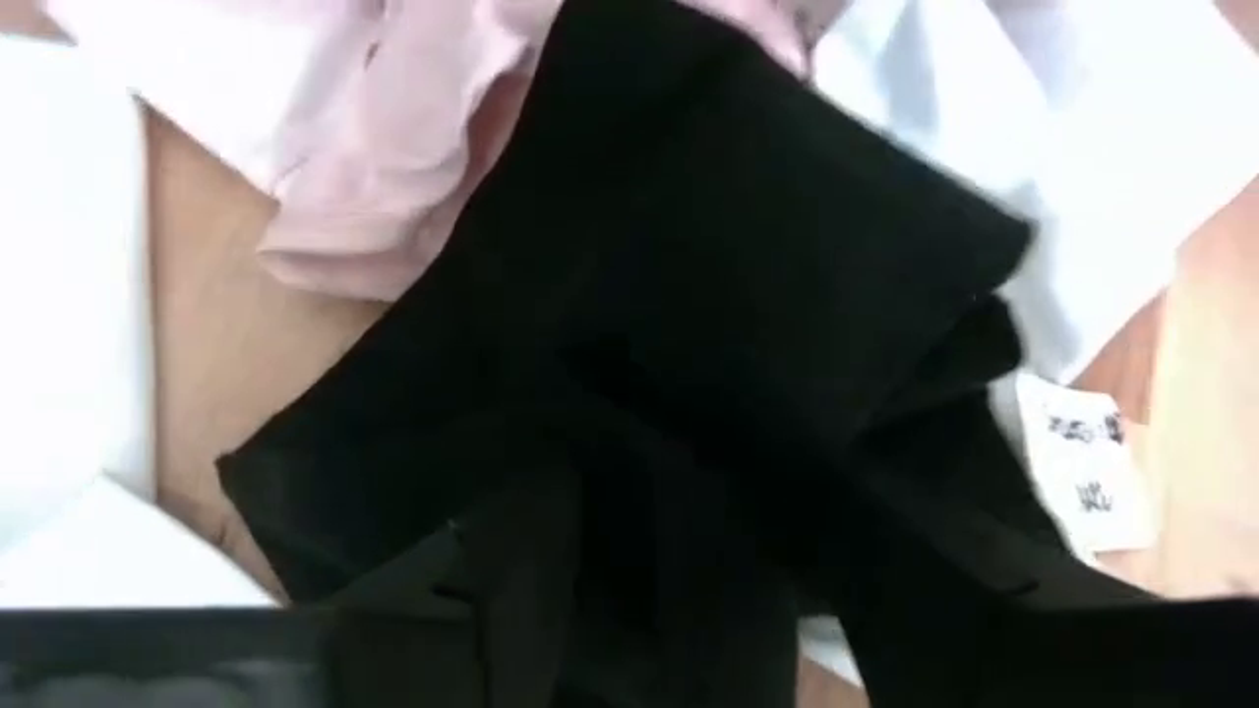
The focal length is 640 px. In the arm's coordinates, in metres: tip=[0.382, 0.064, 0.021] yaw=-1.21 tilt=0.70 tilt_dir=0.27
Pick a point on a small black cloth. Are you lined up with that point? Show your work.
Small black cloth: at (687, 256)
Where the gripper would land, going straight down: (703, 465)
Error right in the image ≈ -0.006 m
Error up in the image ≈ 0.028 m
Image right, in the arm's axes = (cos(yaw), sin(yaw)) = (cos(-1.21), sin(-1.21)) = (0.353, -0.936)
Image up, in the arm's axes = (-sin(yaw), cos(yaw)) = (0.936, 0.353)
Move = error right × image right + error up × image up = -0.006 × (0.353, -0.936) + 0.028 × (0.936, 0.353) = (0.024, 0.015) m
Goal = tip + move = (0.382, 0.064) + (0.024, 0.015) = (0.406, 0.079) m
Length of the move = √(0.024² + 0.015²) = 0.028 m
Lined up (within 0.02 m)? 0.028 ≥ 0.02, so no
